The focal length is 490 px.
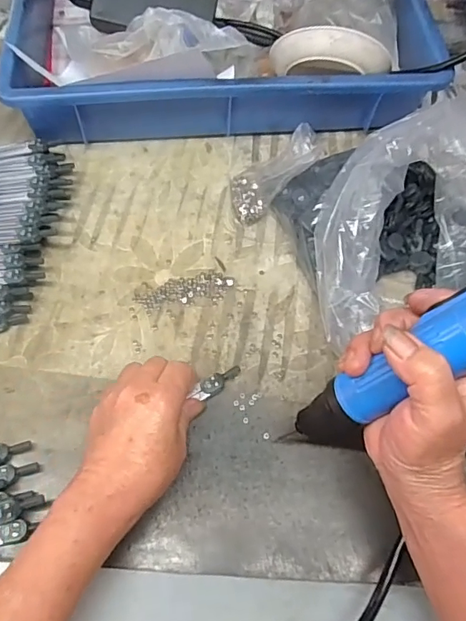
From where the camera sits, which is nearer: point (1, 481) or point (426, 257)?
point (1, 481)

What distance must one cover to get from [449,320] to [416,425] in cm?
5.7

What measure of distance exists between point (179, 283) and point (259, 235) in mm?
91

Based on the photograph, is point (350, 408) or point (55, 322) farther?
point (55, 322)

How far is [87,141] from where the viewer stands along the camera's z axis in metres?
0.490

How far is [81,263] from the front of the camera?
1.462ft

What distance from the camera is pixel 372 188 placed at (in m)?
0.411

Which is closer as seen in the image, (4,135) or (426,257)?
(426,257)

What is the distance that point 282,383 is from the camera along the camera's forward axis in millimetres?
408

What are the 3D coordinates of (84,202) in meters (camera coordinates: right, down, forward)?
(-0.148, -0.107, 0.477)

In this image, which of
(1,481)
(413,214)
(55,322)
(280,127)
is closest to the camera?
(1,481)

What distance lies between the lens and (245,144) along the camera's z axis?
51.9 cm

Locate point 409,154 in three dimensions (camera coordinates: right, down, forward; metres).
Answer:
(0.149, -0.133, 0.418)

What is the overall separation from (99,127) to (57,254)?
141 mm

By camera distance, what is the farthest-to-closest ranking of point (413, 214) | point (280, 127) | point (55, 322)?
1. point (280, 127)
2. point (413, 214)
3. point (55, 322)

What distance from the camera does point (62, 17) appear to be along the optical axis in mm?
575

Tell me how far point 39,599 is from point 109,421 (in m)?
0.103

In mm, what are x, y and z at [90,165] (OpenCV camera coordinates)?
(-147, -150, 495)

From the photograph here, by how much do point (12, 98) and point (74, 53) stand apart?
0.110 metres

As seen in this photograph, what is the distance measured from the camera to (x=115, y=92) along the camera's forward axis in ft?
1.451

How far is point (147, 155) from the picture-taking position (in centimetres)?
50.4

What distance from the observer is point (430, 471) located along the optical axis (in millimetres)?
278

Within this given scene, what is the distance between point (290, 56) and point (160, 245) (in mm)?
220
